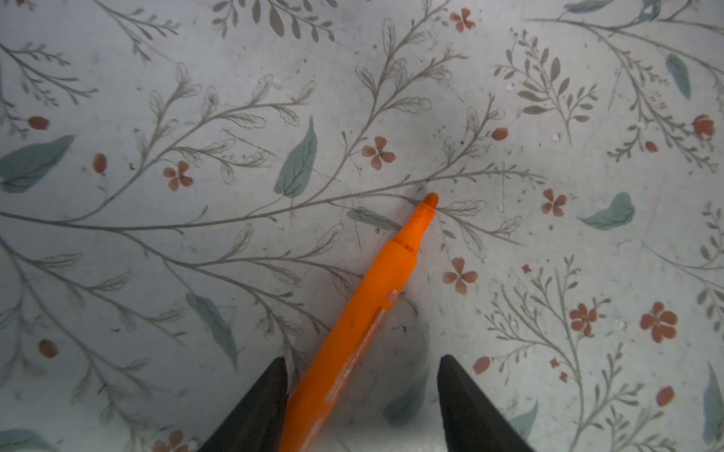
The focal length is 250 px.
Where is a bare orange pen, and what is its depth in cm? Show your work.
Location: (325, 380)
Edge pixels: (342, 313), (375, 333)
Size in the image = sqrt((375 - 342)**2 + (333 - 313)**2) = 39 px
Real size ~ 1.4 cm
Depth = focal length * real size / size in the image = 250 * 1.4 / 39 = 9.0 cm
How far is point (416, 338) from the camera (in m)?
0.107
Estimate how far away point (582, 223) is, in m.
0.116
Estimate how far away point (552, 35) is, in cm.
12.5
